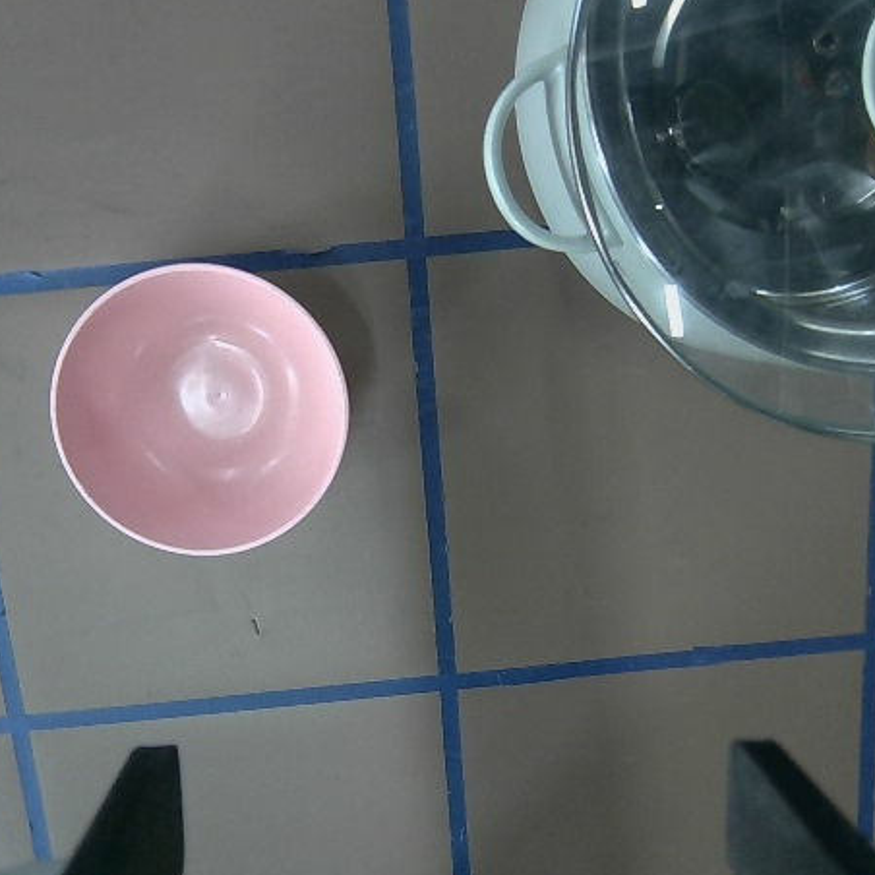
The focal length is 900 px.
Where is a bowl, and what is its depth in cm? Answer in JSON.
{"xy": [200, 392], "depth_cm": 45.0}
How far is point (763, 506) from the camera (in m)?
0.480
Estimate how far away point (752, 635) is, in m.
0.497
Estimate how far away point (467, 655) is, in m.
0.494
